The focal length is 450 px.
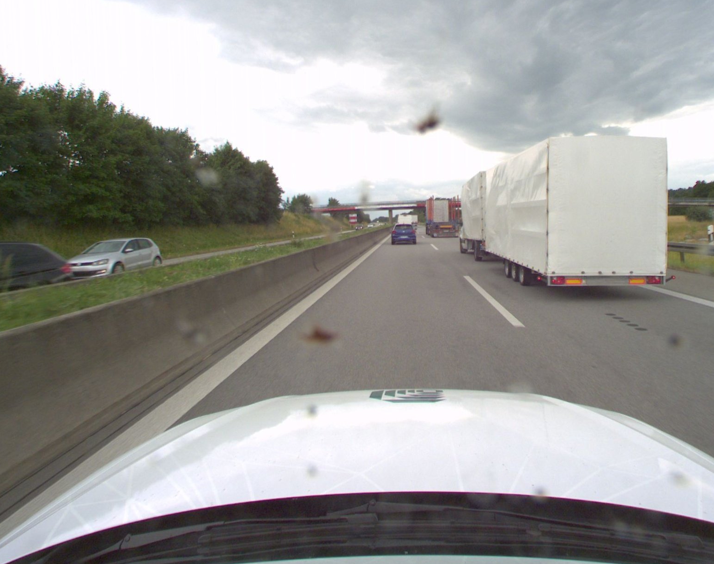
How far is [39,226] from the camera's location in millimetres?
30322

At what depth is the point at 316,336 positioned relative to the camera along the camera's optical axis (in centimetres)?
632

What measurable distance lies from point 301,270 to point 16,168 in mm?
25296

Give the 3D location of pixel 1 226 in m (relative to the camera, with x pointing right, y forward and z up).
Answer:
(-20.13, 27.54, 3.32)

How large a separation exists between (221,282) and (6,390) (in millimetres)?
3449

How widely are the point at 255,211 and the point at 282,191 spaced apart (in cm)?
1405

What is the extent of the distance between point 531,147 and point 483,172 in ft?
18.7

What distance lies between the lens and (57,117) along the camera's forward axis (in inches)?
1180

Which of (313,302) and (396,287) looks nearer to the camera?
(313,302)

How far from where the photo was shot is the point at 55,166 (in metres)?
28.4

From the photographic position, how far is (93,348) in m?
4.02

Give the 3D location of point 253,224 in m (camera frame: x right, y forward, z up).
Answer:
(-14.43, 65.08, 8.29)

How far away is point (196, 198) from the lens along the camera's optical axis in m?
45.5

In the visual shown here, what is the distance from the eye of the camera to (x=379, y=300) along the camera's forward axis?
892cm

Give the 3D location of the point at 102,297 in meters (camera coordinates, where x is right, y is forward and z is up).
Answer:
(-2.83, 5.43, -0.14)

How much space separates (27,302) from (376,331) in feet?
13.1

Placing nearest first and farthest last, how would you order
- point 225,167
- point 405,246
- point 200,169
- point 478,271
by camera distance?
point 478,271
point 405,246
point 200,169
point 225,167

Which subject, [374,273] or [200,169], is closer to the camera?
[374,273]

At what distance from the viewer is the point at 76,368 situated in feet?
12.5

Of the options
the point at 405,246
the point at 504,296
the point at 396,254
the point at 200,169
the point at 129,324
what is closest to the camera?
the point at 129,324

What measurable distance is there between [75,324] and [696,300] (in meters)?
9.21

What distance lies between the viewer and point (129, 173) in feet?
117

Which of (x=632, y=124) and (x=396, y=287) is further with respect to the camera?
(x=396, y=287)
